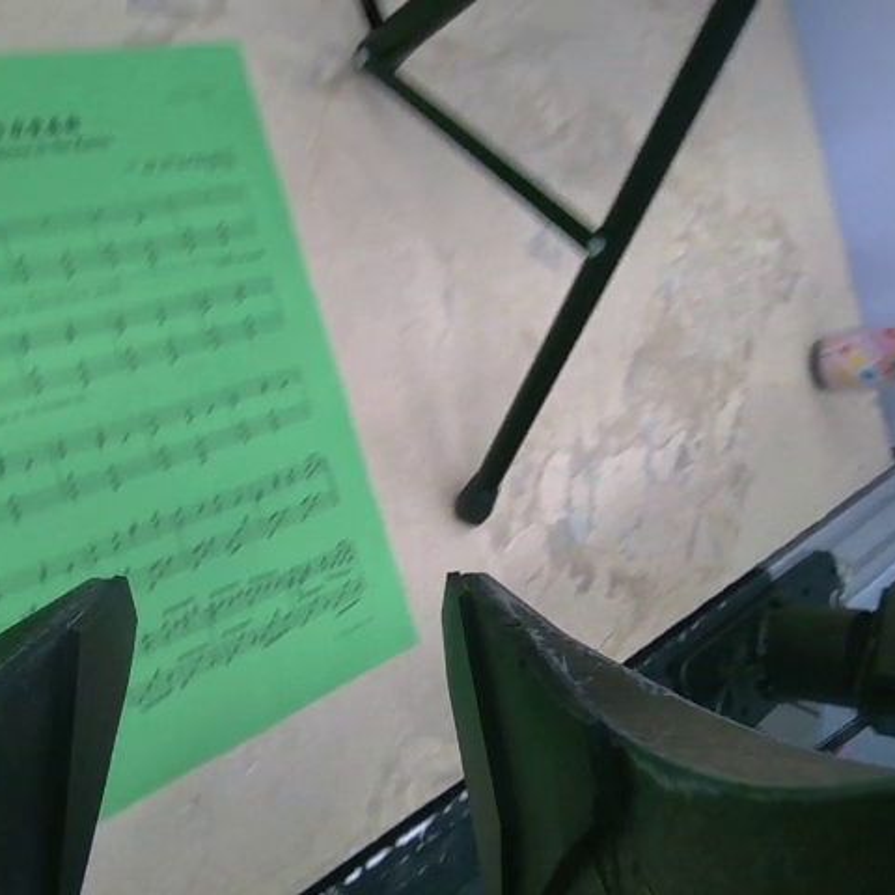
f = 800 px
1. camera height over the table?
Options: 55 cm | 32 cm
32 cm
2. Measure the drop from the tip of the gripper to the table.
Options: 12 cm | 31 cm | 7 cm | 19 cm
19 cm
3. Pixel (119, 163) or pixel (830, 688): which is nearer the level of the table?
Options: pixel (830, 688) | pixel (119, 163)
pixel (119, 163)
